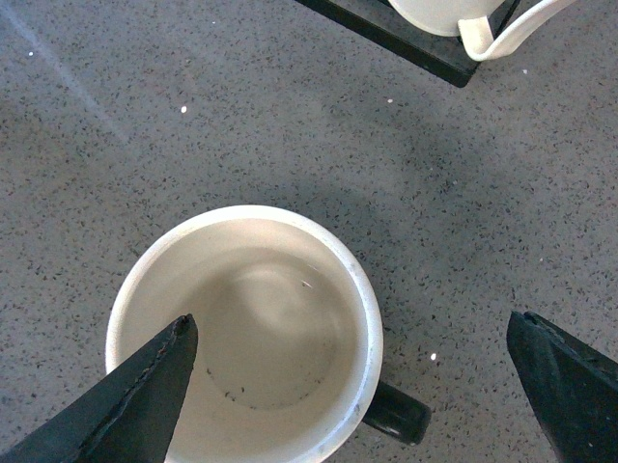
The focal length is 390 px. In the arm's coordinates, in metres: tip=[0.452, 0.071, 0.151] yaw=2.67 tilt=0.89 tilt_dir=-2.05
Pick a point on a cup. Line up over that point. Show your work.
Cup: pixel (242, 337)
Going straight down, the gripper lands at: (319, 353)
Error right in the image ~ -0.042 m
Error up in the image ~ 0.008 m
Image right, in the arm's axes = (cos(yaw), sin(yaw)) = (cos(2.67), sin(2.67)) = (-0.891, 0.454)
Image up, in the arm's axes = (-sin(yaw), cos(yaw)) = (-0.454, -0.891)
Move = error right * image right + error up * image up = -0.042 * (-0.891, 0.454) + 0.008 * (-0.454, -0.891) = (0.034, -0.026) m
New position = tip + move = (0.452, 0.071) + (0.034, -0.026) = (0.486, 0.045) m
Distance to move = sqrt(0.034**2 + (-0.026)**2) = 0.043 m
Lined up before the move (within 0.02 m)? 0.043 >= 0.02, so no
